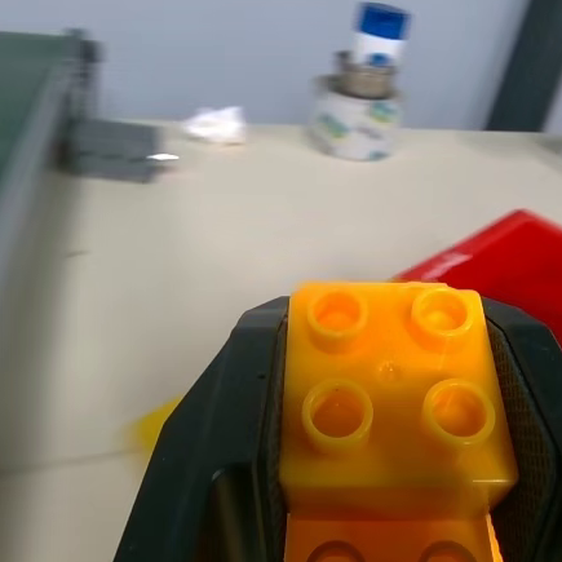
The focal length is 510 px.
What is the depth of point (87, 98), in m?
0.441
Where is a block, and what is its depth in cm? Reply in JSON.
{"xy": [395, 432], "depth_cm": 7.1}
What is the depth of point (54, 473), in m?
0.204
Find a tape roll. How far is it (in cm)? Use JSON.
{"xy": [352, 128], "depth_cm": 50.0}
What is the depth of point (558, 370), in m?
0.071
